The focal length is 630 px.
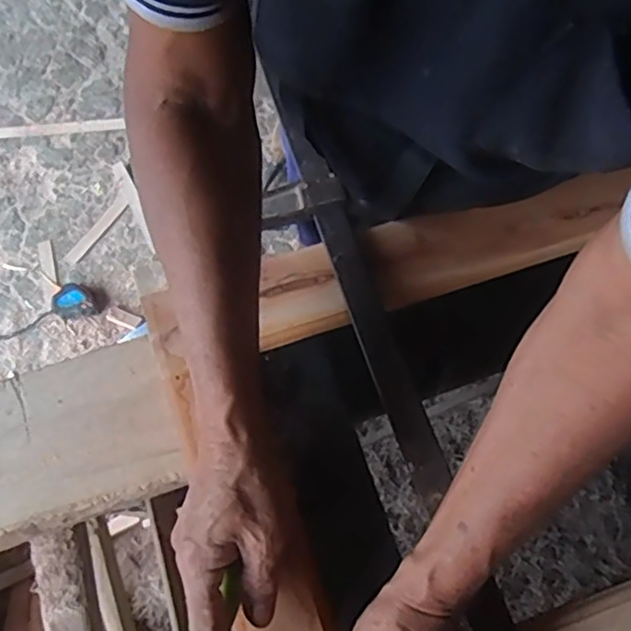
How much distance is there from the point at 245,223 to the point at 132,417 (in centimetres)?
24.2

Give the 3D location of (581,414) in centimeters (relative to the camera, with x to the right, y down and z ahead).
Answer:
(14.9, 5.5, 36.0)

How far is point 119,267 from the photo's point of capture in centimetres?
132.7

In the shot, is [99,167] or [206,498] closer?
[206,498]

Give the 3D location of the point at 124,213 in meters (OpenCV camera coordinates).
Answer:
(-0.418, -0.224, 1.351)

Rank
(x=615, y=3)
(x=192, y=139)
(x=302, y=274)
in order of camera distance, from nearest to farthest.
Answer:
(x=615, y=3) → (x=192, y=139) → (x=302, y=274)

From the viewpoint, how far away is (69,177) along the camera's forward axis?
1368 mm

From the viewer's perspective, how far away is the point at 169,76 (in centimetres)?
35.5

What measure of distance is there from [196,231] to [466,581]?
0.887 feet

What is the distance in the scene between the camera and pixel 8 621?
103.6 cm

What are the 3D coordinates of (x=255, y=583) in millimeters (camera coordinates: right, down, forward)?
(-38, 169, 399)

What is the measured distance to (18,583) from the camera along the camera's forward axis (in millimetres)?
1089

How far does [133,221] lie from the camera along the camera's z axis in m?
1.350

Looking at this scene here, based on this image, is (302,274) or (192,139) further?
(302,274)

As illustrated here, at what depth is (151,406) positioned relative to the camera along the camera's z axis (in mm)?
567

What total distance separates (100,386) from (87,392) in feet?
0.044

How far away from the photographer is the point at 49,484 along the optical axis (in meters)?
0.539

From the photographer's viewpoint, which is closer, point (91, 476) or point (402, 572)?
point (402, 572)

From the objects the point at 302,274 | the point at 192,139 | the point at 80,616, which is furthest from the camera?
the point at 80,616

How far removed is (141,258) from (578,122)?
3.759ft

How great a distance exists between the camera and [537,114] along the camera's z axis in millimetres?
309

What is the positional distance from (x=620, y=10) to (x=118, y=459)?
0.487 m

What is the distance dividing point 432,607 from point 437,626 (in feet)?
0.037
